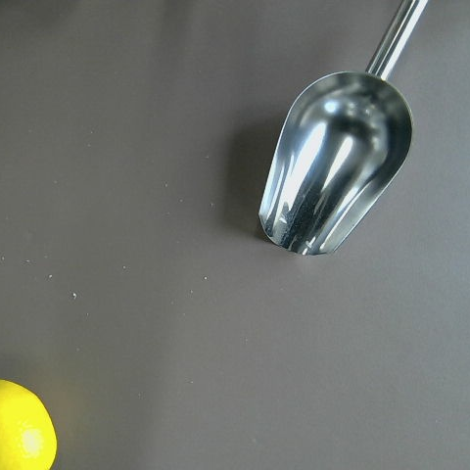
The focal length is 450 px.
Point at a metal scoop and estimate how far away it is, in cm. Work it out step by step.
Position in the image: (344, 144)
Edges: (295, 100), (409, 145)
Size in the image = sqrt((409 - 295)^2 + (145 - 100)^2) = 123 px
Physical size: about 9.2 cm
Depth = focal length * physical size / size in the image = 450 * 9.2 / 123 = 33.7 cm
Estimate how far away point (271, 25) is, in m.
0.401
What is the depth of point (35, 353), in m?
0.385
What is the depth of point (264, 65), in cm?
39.8
